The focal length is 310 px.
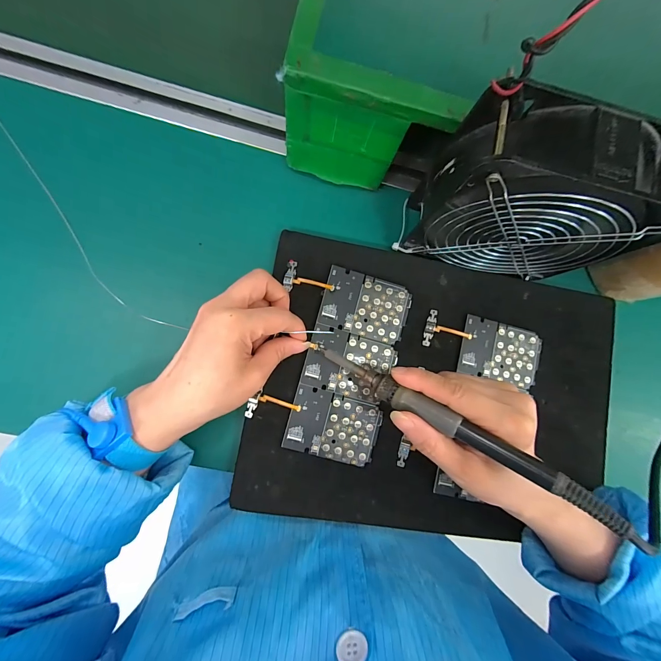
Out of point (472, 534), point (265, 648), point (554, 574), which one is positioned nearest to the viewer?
point (265, 648)

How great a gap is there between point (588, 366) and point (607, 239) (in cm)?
15.9

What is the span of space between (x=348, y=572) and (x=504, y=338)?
0.810 ft

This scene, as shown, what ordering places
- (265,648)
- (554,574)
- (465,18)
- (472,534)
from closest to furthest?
(265,648) → (465,18) → (554,574) → (472,534)

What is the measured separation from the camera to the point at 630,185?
173mm

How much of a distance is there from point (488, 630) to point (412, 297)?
0.871 feet

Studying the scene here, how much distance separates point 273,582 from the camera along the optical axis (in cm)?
22.5

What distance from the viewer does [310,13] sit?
0.675ft

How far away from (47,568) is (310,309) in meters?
0.248

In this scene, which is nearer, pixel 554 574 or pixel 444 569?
pixel 554 574

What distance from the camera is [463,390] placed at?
0.200 m

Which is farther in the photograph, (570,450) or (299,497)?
(570,450)

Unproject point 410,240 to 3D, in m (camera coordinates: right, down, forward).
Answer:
(0.074, -0.083, 0.287)

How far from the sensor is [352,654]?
19.3 cm

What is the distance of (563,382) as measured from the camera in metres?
0.309

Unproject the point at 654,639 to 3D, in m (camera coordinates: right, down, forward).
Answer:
(0.227, 0.216, 0.217)

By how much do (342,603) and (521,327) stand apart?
28.3 cm

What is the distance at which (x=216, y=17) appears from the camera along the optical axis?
555 mm

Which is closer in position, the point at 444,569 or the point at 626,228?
the point at 626,228

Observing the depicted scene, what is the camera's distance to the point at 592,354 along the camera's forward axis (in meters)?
0.314

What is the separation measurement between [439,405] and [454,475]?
46mm

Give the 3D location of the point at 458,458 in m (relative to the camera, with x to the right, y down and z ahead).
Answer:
(0.084, 0.083, 0.203)

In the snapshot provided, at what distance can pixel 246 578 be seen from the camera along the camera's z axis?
231 millimetres
